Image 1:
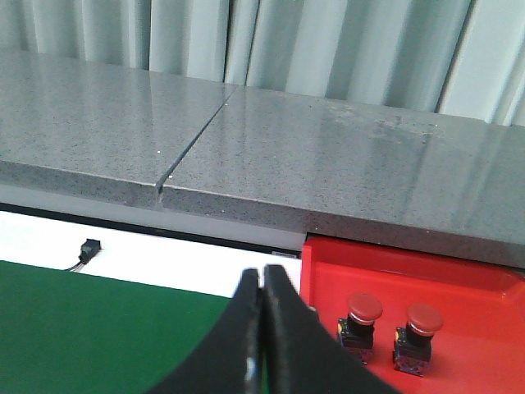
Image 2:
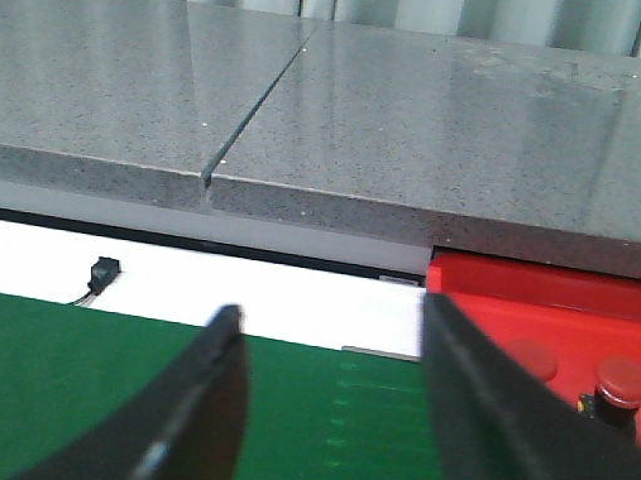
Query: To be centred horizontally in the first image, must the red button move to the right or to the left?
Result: left
